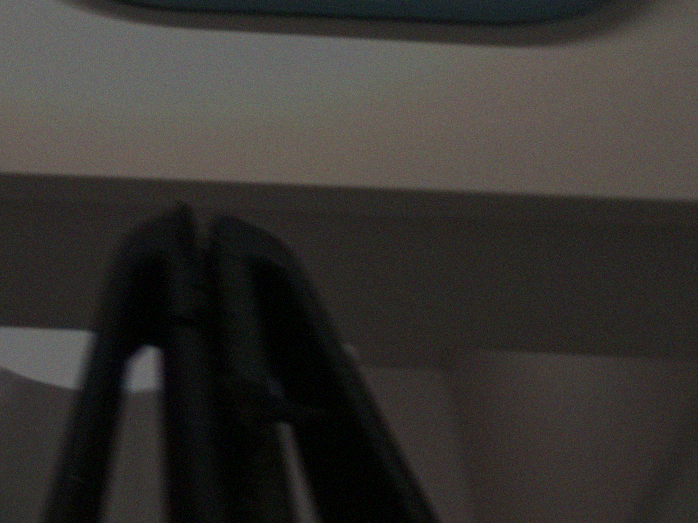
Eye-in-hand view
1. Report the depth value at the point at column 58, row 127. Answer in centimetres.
49.4
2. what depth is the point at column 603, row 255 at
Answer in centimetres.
53.6
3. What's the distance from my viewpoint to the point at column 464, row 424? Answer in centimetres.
102.9
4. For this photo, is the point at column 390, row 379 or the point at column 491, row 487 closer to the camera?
point at column 491, row 487
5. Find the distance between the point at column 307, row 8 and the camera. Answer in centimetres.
58.2
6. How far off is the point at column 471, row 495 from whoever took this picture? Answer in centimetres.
99.3
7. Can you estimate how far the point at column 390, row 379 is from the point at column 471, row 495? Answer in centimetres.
14.0
